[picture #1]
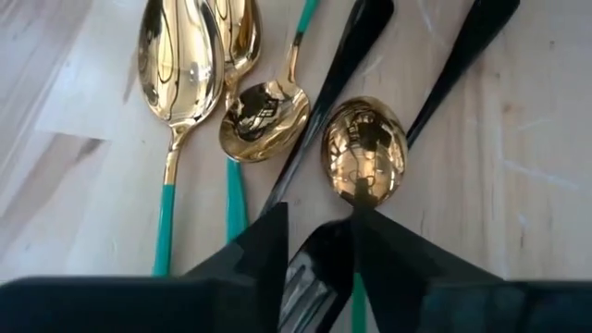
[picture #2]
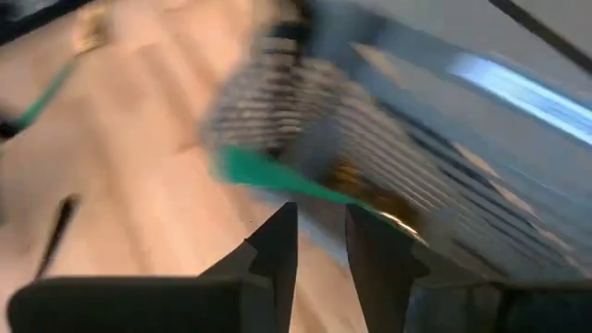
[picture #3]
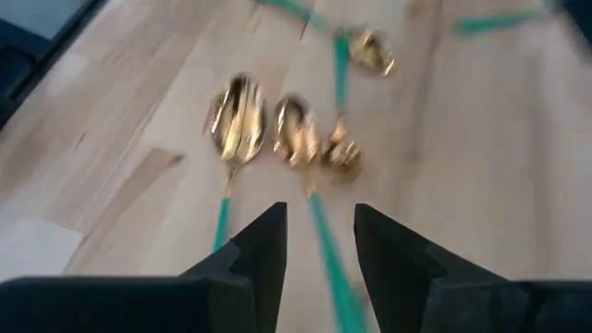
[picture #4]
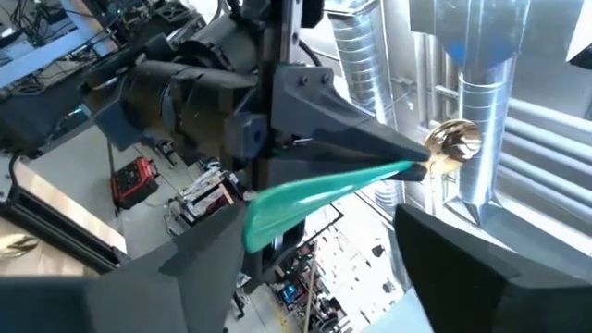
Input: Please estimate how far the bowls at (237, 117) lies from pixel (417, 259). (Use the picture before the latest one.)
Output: roughly 7.6 in
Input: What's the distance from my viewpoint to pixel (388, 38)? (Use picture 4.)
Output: roughly 112.6 in
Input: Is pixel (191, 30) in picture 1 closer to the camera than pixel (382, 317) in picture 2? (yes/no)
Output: no
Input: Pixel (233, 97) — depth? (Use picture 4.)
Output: roughly 6.1 in
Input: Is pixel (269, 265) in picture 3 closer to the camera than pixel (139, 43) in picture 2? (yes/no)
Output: yes
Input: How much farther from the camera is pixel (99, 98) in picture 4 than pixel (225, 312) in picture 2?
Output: 7.7 in
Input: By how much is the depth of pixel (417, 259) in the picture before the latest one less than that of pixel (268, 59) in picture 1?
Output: 3.2 in
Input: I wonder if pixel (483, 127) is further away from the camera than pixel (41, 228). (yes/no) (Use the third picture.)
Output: yes
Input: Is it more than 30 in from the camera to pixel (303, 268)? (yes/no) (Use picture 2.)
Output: no
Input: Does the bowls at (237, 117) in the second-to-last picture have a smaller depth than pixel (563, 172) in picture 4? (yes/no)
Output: yes
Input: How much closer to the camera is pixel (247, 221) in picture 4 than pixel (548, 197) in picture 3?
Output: 5.7 in
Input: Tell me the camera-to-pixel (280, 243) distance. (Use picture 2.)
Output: roughly 2.9 in
